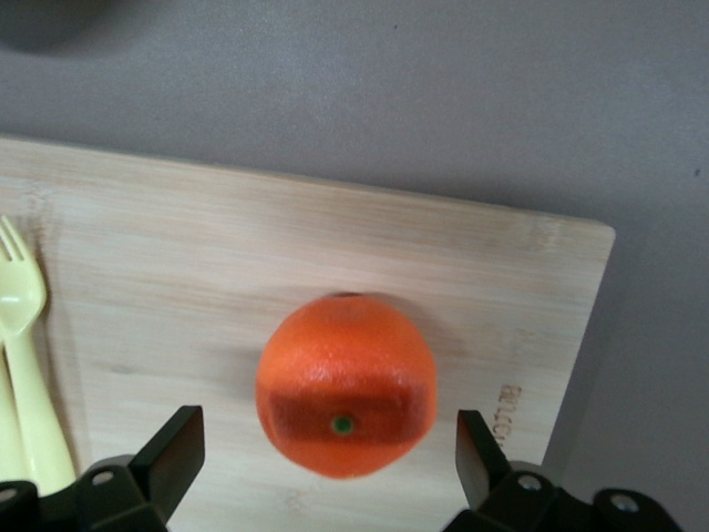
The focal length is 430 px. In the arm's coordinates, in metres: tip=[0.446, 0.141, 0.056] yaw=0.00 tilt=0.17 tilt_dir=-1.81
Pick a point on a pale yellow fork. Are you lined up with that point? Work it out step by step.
Pale yellow fork: at (22, 378)
Going straight down, the gripper lands at: (331, 433)
Gap right in the image ≈ -0.161 m
Gap up in the image ≈ -0.001 m
Image right, in the arm's axes = (cos(yaw), sin(yaw)) = (cos(0.00), sin(0.00)) = (1.000, 0.000)
Image up, in the arm's axes = (-sin(yaw), cos(yaw)) = (0.000, 1.000)
Move = gap right * image right + gap up * image up = -0.161 * (1.000, 0.000) + (-0.001) * (0.000, 1.000) = (-0.161, -0.001) m
New position = tip + move = (0.446, 0.141) + (-0.161, -0.001) = (0.285, 0.140) m
Length of the move = sqrt((-0.161)^2 + (-0.001)^2) = 0.161 m
Lined up (within 0.02 m)? 0.161 >= 0.02, so no
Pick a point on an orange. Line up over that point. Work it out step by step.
Orange: at (346, 384)
Going straight down, the gripper lands at: (331, 433)
Gap right in the image ≈ 0.006 m
Gap up in the image ≈ 0.022 m
Image right, in the arm's axes = (cos(yaw), sin(yaw)) = (cos(0.00), sin(0.00)) = (1.000, 0.000)
Image up, in the arm's axes = (-sin(yaw), cos(yaw)) = (0.000, 1.000)
Move = gap right * image right + gap up * image up = 0.006 * (1.000, 0.000) + 0.022 * (0.000, 1.000) = (0.006, 0.022) m
New position = tip + move = (0.446, 0.141) + (0.006, 0.022) = (0.452, 0.163) m
Length of the move = sqrt(0.006^2 + 0.022^2) = 0.023 m
Lined up before moving (within 0.02 m)? 0.023 >= 0.02, so no
